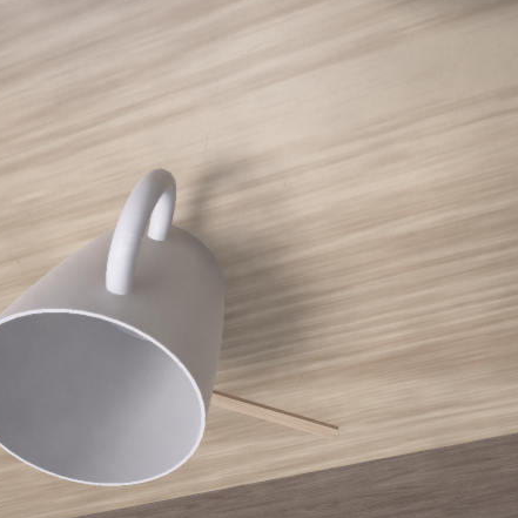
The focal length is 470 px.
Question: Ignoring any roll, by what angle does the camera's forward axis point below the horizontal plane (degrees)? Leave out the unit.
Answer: 62

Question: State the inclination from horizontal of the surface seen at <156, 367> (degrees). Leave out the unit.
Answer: 83

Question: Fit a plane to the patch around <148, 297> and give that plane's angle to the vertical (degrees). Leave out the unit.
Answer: 2

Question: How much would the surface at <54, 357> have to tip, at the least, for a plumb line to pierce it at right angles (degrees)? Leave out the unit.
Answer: 86

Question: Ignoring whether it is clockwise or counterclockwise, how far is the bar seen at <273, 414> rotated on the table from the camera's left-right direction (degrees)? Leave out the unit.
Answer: 19

